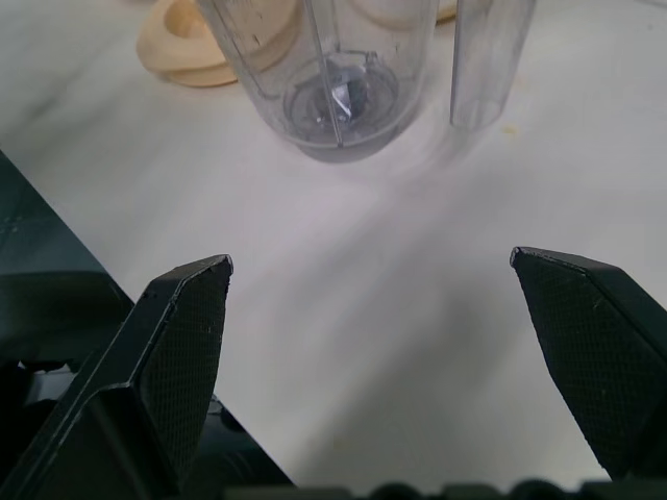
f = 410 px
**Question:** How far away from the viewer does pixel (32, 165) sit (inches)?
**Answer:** 11.4

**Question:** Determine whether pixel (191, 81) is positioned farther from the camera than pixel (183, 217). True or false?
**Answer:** True.

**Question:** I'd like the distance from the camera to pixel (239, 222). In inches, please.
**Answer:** 9.3

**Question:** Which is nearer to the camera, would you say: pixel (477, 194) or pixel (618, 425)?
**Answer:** pixel (618, 425)

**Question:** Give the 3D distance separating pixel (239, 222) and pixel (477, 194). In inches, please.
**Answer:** 5.2

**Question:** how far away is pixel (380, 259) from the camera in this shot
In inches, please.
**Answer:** 8.2

